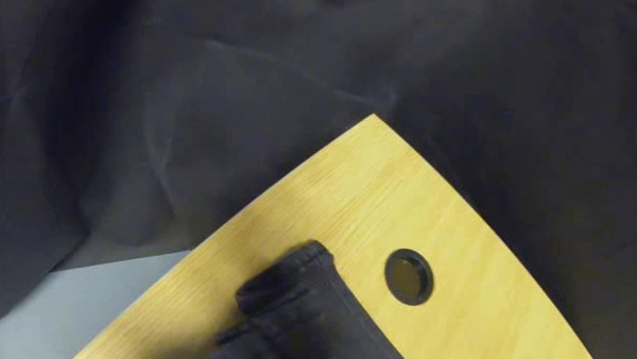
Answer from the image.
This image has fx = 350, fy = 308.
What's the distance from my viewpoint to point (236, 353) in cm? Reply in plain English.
Approximately 17.1 cm.
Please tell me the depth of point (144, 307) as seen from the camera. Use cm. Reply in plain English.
Point (144, 307) sits about 17.5 cm away.
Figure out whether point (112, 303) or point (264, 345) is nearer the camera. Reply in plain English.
That's point (264, 345).
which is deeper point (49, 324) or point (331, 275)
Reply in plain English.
Farther: point (49, 324)
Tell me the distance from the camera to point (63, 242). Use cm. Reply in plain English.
Around 60.5 cm.
